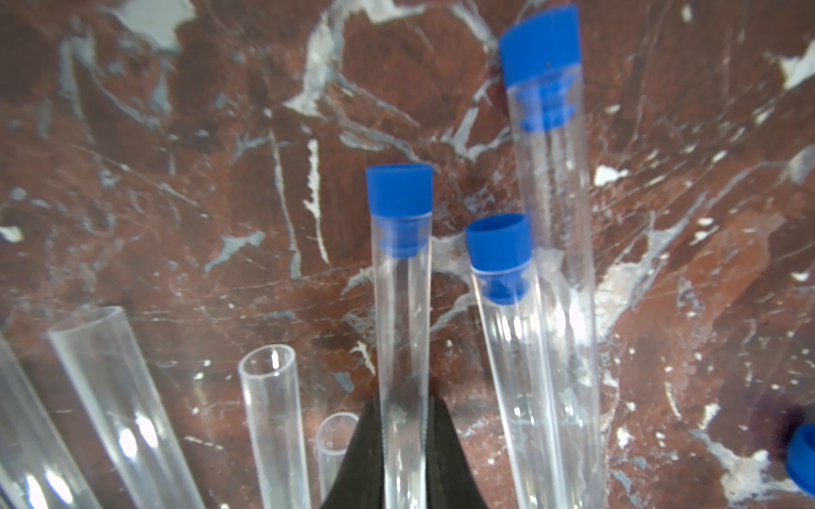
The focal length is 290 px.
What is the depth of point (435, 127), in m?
0.074
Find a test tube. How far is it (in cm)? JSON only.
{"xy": [403, 342], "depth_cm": 8.7}
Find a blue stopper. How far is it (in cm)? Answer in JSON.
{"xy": [499, 237], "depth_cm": 6.9}
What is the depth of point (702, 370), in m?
0.093
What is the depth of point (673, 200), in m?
0.078
